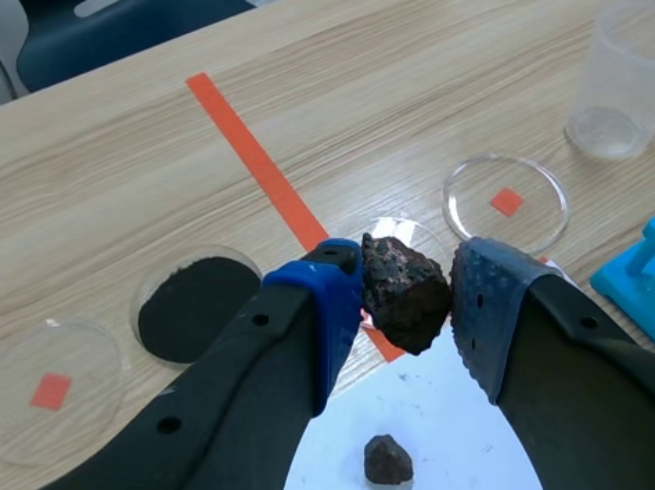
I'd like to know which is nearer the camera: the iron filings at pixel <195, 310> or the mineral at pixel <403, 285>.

The mineral.

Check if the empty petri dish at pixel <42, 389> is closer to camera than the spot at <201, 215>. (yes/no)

Yes.

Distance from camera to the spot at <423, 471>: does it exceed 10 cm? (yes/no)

Yes.

